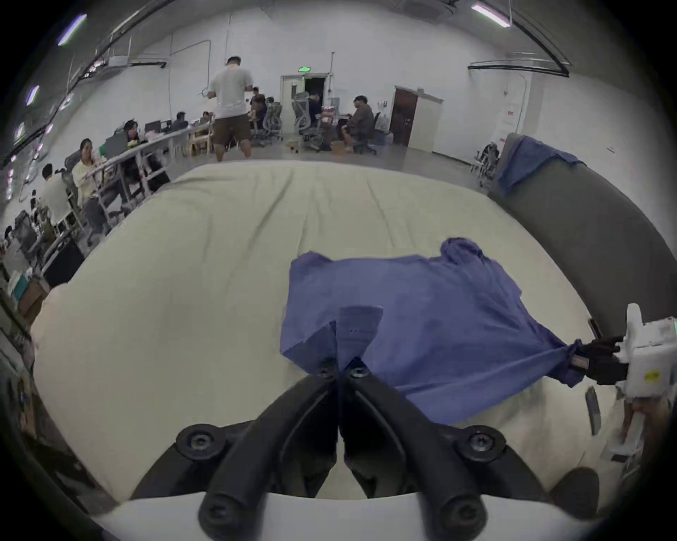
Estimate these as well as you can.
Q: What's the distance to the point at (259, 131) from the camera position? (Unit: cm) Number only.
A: 349.5
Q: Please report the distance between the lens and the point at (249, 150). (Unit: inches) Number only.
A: 86.9
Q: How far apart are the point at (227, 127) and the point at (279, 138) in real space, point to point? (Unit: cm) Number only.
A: 302.7
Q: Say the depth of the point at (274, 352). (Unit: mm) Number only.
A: 271
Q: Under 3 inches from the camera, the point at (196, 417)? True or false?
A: false
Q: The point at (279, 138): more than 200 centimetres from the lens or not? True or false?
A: true
